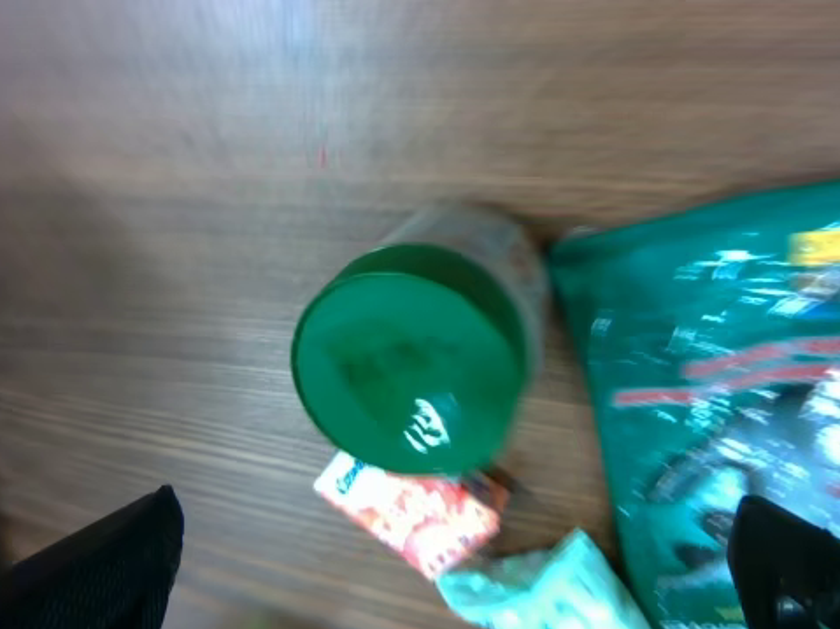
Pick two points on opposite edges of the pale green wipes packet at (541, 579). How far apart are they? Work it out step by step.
Actual span ≈ 8.1 cm
Endpoints: (439, 579), (618, 579)
Apparent span = 618 − 439 = 179 px
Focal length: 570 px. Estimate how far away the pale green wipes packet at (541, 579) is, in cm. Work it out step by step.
Distance = focal length × actual span / apparent span = 570 × 8.1 / 179 = 25.8 cm
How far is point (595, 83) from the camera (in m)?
0.193
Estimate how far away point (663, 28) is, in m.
0.182
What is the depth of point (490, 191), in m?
0.216
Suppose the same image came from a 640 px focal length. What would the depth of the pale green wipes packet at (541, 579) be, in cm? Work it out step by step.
Distance = focal length × actual span / apparent span = 640 × 8.1 / 179 = 29.0 cm
